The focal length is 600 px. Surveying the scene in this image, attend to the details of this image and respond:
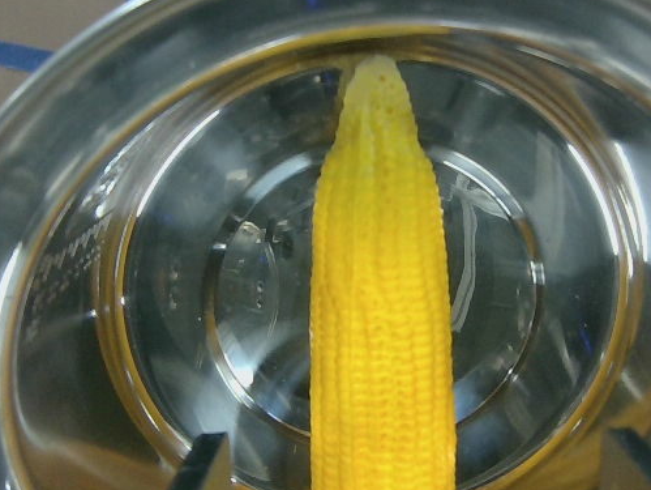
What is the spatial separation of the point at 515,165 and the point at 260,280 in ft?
0.376

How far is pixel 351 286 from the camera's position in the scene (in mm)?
183

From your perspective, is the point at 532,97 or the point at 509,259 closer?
the point at 532,97

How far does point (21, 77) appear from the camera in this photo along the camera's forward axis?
9.75 inches

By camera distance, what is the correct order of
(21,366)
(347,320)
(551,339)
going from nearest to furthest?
(21,366)
(347,320)
(551,339)

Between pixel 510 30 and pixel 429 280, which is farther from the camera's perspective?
pixel 429 280

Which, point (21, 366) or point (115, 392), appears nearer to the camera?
point (21, 366)

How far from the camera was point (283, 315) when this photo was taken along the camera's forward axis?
0.858 feet

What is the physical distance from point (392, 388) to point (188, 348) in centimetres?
10.2

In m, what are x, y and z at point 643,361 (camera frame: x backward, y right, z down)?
(-0.220, 0.119, 0.044)

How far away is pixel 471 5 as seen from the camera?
128mm

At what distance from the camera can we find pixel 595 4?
12.2 centimetres

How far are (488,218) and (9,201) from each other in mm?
171

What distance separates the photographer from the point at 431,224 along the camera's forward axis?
0.610 ft

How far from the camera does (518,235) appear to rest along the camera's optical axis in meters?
0.243

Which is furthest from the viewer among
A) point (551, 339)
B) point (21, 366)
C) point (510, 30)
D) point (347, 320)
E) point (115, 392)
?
point (551, 339)

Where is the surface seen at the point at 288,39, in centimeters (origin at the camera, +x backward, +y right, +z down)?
(-13.1, -0.8, -4.5)

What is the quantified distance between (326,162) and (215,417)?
128 millimetres

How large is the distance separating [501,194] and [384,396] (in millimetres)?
98

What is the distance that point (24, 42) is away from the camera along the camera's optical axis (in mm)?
243

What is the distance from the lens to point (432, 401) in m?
0.195

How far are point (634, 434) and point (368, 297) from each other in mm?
80

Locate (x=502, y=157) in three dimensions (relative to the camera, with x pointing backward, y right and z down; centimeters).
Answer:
(-22.6, 6.8, -3.3)
